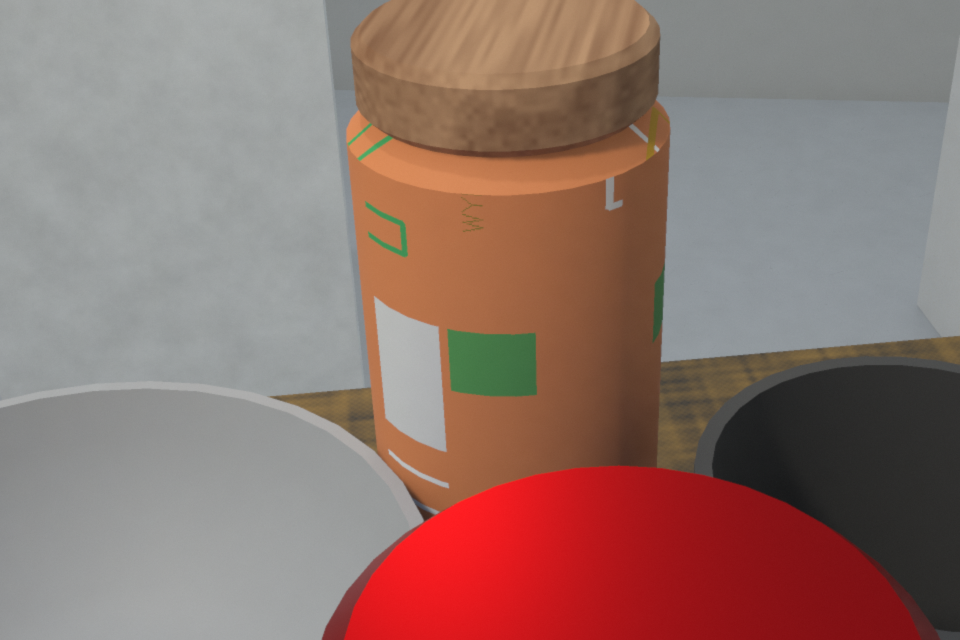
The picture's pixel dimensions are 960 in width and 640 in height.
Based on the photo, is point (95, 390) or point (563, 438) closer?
point (563, 438)

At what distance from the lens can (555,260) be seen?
229 millimetres

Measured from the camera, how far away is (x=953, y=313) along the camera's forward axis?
6.635 feet

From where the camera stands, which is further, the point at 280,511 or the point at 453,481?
the point at 280,511

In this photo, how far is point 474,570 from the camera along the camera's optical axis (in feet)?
0.525

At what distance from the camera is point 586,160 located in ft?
0.736

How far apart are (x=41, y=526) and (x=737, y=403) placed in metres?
0.164

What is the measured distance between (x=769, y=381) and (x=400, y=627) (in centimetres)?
11.6

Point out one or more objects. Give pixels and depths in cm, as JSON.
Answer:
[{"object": "jar", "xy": [509, 237], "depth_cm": 22.5}]

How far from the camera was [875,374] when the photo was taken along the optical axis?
0.251 m

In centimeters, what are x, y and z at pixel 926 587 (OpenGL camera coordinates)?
(9.4, -5.6, -27.4)

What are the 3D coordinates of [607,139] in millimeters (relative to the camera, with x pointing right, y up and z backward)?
(22, 32, -228)

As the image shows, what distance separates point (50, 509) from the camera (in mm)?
302

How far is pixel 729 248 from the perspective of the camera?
235.8cm

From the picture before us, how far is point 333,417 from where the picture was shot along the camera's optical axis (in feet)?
1.250

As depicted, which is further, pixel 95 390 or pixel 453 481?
pixel 95 390

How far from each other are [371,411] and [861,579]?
9.43 inches

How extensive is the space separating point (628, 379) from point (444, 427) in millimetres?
37
